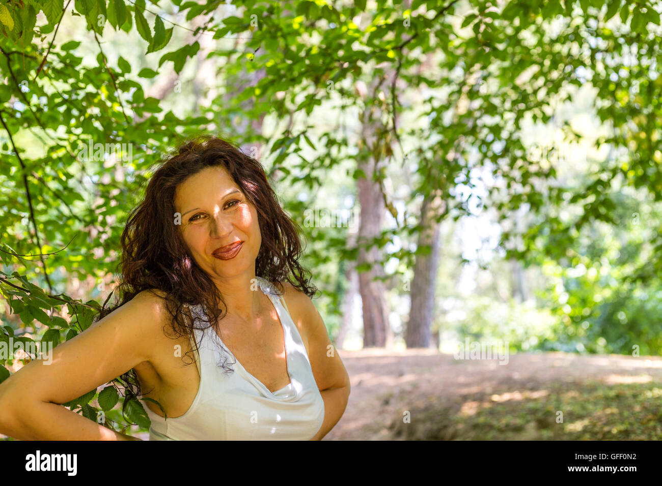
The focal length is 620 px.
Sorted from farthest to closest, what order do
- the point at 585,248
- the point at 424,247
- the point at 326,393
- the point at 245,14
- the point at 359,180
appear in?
the point at 585,248 > the point at 359,180 > the point at 424,247 > the point at 245,14 > the point at 326,393

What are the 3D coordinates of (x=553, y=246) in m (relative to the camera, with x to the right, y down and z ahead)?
(2.48, 0.04, 6.95)

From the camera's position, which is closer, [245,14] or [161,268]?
[161,268]

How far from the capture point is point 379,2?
156 inches

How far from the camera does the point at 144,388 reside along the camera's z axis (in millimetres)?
2010

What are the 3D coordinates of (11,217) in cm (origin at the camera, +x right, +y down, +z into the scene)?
(-163, -13, 318)

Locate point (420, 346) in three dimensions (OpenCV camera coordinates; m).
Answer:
(1.65, 1.91, 11.48)

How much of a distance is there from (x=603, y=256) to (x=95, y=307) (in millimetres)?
14939

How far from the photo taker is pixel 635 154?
6145mm

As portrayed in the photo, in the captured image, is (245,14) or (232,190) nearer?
(232,190)

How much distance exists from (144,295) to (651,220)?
19.2m

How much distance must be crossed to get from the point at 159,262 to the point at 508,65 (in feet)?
16.9

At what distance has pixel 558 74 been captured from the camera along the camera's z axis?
584 cm

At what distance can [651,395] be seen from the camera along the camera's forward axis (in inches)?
233

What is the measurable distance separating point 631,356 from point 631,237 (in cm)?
950

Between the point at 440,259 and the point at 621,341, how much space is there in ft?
61.3

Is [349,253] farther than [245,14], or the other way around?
[349,253]

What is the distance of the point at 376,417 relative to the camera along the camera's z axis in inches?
288

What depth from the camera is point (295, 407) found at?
6.69ft

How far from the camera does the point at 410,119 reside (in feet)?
64.6

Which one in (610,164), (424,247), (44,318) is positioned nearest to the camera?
(44,318)

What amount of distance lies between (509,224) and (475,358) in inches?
673

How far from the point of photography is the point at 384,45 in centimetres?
421
